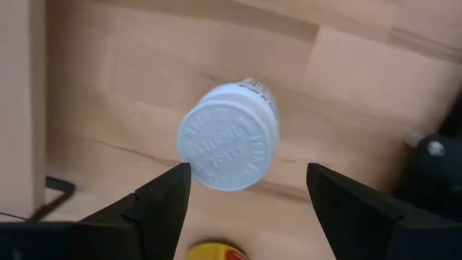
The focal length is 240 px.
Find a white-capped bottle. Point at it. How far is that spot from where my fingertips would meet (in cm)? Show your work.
Where the fingertips would meet: pixel (251, 172), depth: about 10.9 cm
White-capped bottle: pixel (229, 136), depth: about 10.6 cm
Forward = object depth - fingertip depth = 10.6 - 10.9 = -0.3 cm
Right of the fingertips: about -1.0 cm
Down from the fingertips: about -1.6 cm
Distance = sqrt(forward^2 + right^2 + down^2) = sqrt((-0.3)^2 + (-1.0)^2 + (-1.6)^2) = 1.9 cm
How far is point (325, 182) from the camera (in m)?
0.089
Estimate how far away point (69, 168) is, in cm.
22.2
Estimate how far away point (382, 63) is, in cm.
17.8
